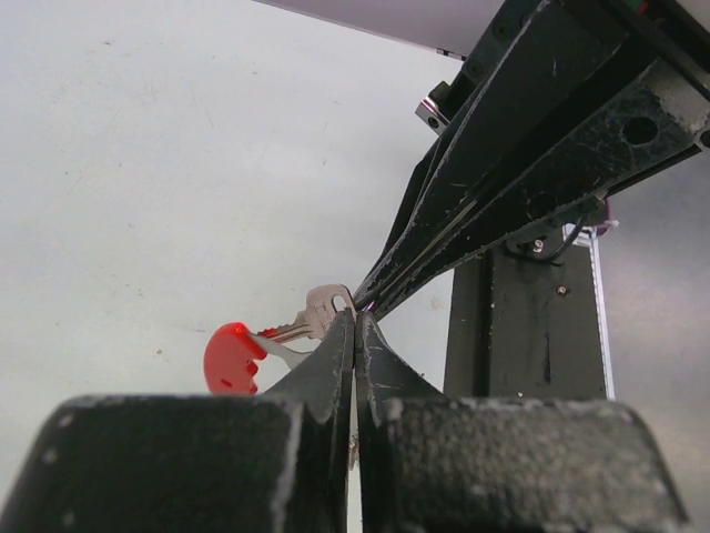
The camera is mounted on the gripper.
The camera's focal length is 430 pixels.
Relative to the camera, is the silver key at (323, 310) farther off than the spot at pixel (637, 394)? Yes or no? No
